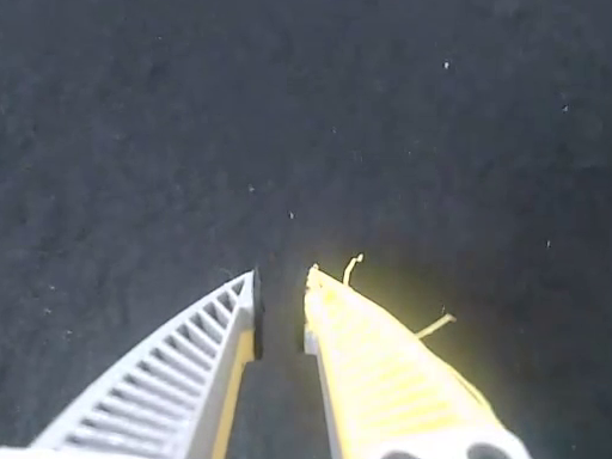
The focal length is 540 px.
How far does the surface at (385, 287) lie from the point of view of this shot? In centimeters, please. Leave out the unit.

17.6

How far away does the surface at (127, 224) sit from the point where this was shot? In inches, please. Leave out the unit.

7.6

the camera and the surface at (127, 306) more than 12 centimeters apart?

yes

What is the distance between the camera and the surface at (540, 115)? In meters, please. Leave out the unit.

0.196

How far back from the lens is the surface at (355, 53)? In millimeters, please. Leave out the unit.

213

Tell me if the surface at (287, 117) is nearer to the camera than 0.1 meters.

no

